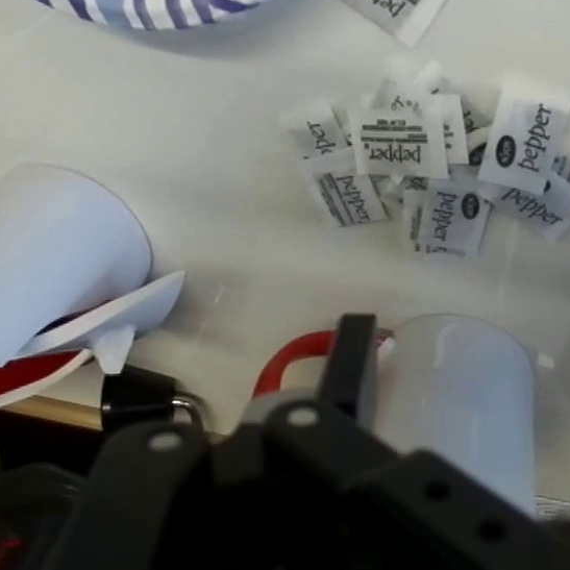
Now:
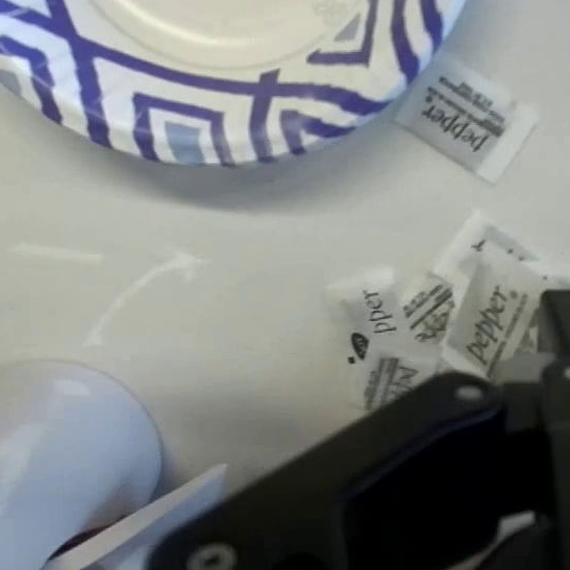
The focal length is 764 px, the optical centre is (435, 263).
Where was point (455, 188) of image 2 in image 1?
[378, 48]
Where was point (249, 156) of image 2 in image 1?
[168, 24]
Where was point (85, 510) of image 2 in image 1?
[72, 295]
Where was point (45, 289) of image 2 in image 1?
[38, 106]
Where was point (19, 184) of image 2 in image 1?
[2, 16]
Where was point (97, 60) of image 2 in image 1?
out of view
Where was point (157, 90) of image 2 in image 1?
out of view
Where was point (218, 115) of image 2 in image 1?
out of view
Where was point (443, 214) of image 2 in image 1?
[367, 71]
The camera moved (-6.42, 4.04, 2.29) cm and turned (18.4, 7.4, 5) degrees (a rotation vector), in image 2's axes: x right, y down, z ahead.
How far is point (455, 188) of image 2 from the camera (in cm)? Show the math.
In image 1: (378, 48)
Lens distortion: small
With the camera's turn undone = (378, 48) rotated by (-18.4, -7.4, -5) degrees = (273, 307)
Parallax in x = 273 - 455 = -182 px
Pixels from centre = 273 - 435 = -162 px
Depth = (focal length * move right - pixels from centre * move ahead) / parallax = (764 * (-6.42) - (-162) * 2.29) / (-182) = (-4904.88 - (-370.98)) / (-182) = -4533.9 / (-182) = 24.9 cm
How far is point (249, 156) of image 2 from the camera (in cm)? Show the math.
In image 1: (168, 24)
Lens distortion: small
With the camera's turn undone = (168, 24) rotated by (-18.4, -7.4, -5) degrees = (55, 299)
Parallax in x = 55 - 249 = -194 px
Pixels from centre = 55 - 435 = -380 px
Depth = (focal length * move right - pixels from centre * move ahead) / parallax = (764 * (-6.42) - (-380) * 2.29) / (-194) = (-4904.88 - (-870.2)) / (-194) = -4034.68 / (-194) = 20.8 cm
